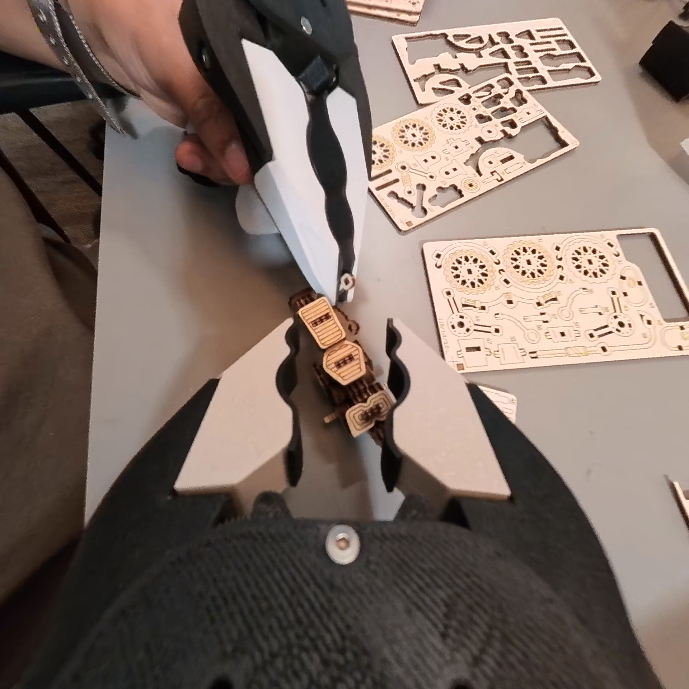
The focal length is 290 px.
Let me know the depth of the surface at (550, 180). Report lengths in centimeters. -> 21.7cm
Say how far the small assembled wooden model at (343, 369) is from the grey table at (495, 197). Report lengths in centimeters. -> 18.2cm
Tell me whether the grey table at (495, 197) is closer to the camera than the small assembled wooden model at (343, 369). Reply YES or NO. -> NO
Is the surface at (654, 368) or is the surface at (65, 198) the farther one from the camera? -> The surface at (65, 198)
